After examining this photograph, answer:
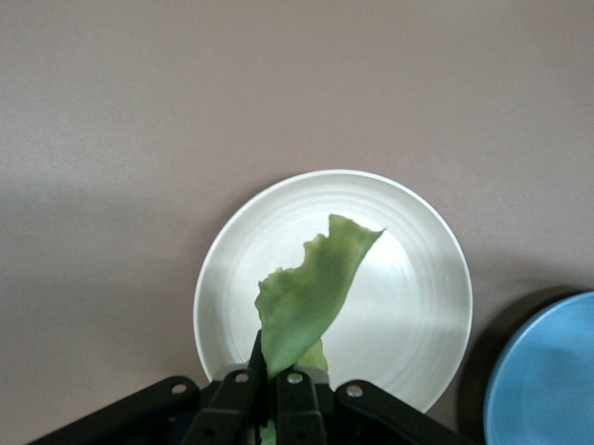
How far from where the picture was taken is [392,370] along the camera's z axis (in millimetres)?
268

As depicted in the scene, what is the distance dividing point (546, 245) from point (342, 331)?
0.601ft

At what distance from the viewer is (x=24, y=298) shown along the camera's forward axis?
0.810 ft

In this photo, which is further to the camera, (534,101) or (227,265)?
(534,101)

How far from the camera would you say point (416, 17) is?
275mm

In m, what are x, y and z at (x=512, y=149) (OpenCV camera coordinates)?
(0.171, -0.062, 0.287)

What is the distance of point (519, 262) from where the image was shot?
0.290 m

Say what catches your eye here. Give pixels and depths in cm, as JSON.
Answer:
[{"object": "beige plate", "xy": [418, 305], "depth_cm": 26.8}, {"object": "lettuce", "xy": [310, 291], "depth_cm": 12.4}]

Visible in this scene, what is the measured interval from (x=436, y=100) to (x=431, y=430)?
0.822ft

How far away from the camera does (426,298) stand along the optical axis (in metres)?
0.268

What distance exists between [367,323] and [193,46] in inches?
9.33

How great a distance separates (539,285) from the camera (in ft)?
0.960

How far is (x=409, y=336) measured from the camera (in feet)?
0.881

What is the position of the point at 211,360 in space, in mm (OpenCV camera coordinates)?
(-59, 89, 239)

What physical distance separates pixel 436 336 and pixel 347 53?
0.223 m

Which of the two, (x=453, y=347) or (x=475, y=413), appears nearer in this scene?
(x=453, y=347)

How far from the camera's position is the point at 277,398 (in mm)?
108

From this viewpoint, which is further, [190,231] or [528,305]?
[528,305]
